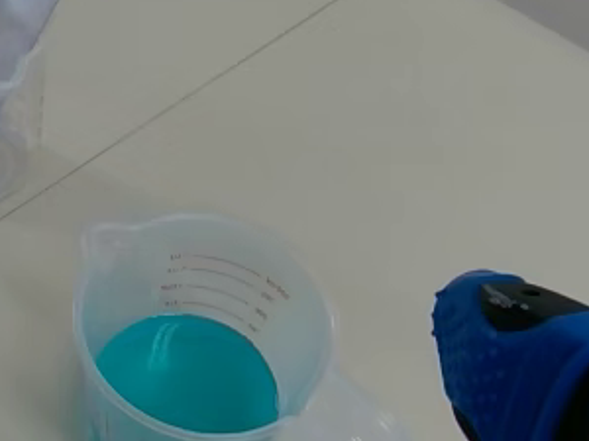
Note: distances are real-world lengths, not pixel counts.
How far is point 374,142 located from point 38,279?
222 millimetres

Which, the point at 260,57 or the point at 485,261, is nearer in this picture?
the point at 485,261

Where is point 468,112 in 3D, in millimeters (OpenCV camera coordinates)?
(110, -69, 521)

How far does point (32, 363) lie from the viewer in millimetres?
333

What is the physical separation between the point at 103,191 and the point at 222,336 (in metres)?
0.123

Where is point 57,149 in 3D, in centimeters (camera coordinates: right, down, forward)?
(-13.0, -3.9, 41.5)

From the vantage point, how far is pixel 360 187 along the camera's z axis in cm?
45.5

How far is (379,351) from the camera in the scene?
15.30 inches

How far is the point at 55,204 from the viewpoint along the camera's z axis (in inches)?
15.41

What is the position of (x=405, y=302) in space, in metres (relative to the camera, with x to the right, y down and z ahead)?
(0.057, 0.044, 0.412)

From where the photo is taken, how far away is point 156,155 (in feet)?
1.410

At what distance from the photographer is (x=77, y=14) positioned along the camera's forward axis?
487 millimetres

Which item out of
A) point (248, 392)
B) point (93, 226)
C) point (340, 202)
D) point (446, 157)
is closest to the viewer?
point (248, 392)

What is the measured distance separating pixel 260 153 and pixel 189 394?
17.2 centimetres

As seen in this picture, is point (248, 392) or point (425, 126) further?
point (425, 126)

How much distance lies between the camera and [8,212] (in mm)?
381

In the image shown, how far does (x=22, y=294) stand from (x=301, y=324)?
0.462 feet

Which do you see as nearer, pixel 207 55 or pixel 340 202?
pixel 340 202

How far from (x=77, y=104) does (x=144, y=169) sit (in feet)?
0.198

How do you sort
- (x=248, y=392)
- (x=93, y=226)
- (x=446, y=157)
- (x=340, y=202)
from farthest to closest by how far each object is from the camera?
(x=446, y=157), (x=340, y=202), (x=93, y=226), (x=248, y=392)

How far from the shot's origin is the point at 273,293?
31.1 centimetres

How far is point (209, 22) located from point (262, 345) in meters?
0.267

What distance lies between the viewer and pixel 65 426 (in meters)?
0.319
